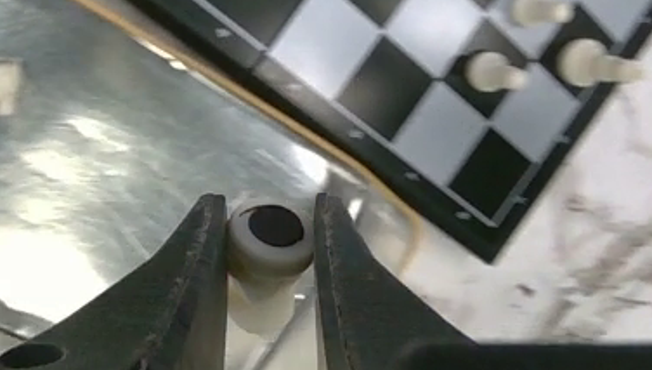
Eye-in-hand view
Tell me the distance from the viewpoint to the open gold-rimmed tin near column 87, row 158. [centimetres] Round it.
26 cm
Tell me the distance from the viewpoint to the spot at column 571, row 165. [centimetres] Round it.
35 cm
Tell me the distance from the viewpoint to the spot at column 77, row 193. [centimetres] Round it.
26 cm
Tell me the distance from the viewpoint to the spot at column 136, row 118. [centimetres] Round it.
26 cm
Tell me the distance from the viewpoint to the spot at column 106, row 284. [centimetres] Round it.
28 cm
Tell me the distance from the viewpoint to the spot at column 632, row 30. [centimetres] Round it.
32 cm
